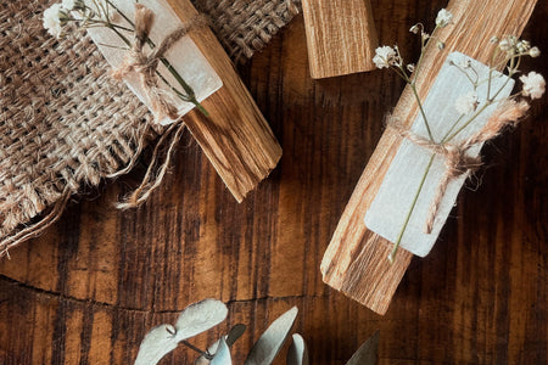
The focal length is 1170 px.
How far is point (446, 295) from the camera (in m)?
0.348
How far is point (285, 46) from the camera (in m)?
0.348
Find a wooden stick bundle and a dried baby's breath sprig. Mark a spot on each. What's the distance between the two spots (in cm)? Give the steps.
Wooden stick bundle: pixel (465, 35), depth ≈ 33.0 cm
Dried baby's breath sprig: pixel (464, 106), depth ≈ 31.0 cm
Offset in the image plane ≈ 1.9 cm
Depth offset = 33.0 - 31.0 = 2.0 cm
Distance = √(offset in the image plane² + depth offset²) = √(1.9² + 2.0²) = 2.8 cm
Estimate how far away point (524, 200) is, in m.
0.348
